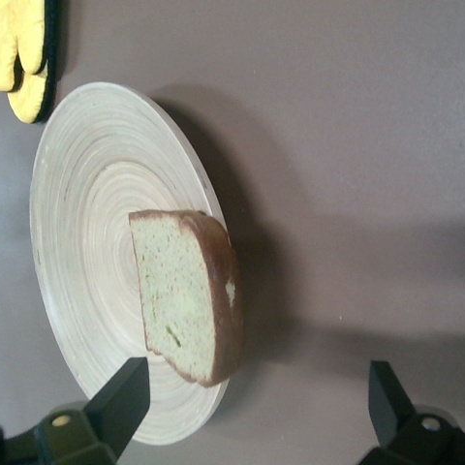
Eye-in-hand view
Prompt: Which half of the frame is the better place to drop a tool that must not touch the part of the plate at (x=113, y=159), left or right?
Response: right

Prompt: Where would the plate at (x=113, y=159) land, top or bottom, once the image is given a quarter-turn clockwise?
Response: top

